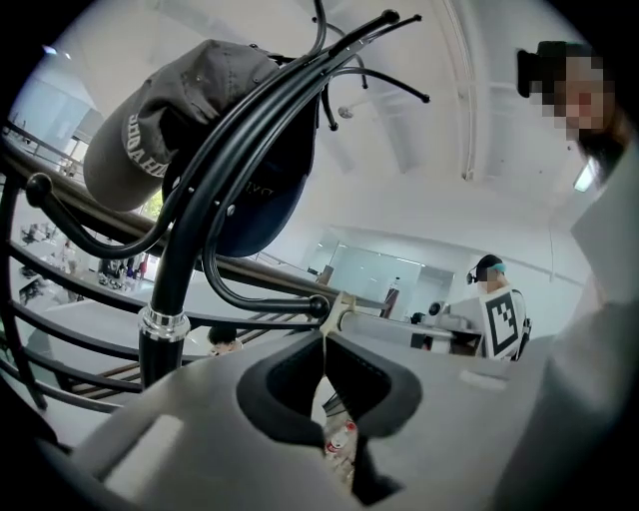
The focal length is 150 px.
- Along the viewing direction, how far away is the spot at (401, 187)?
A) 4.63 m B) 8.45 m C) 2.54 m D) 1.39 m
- C)
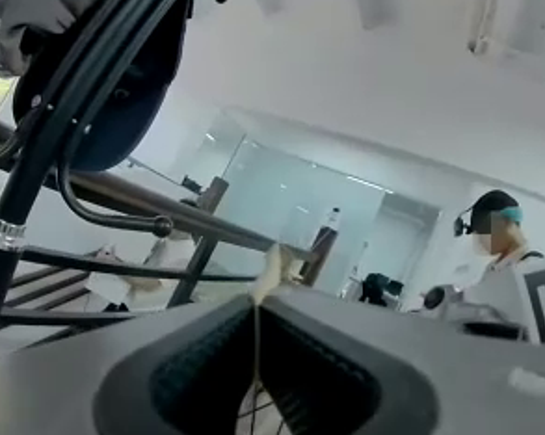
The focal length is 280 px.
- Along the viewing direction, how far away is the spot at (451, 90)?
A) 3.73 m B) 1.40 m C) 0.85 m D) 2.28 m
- D)
